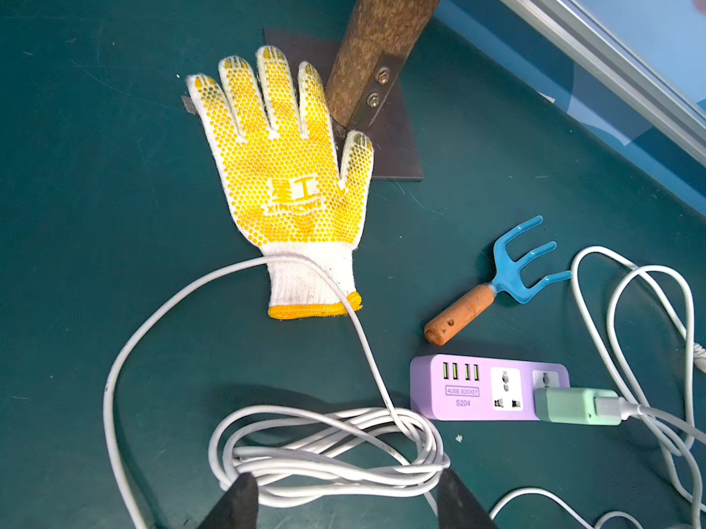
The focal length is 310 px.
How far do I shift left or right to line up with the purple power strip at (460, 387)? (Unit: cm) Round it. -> right: 9 cm
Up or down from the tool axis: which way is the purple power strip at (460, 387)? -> down
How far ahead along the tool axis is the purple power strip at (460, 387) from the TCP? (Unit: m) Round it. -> roughly 0.13 m
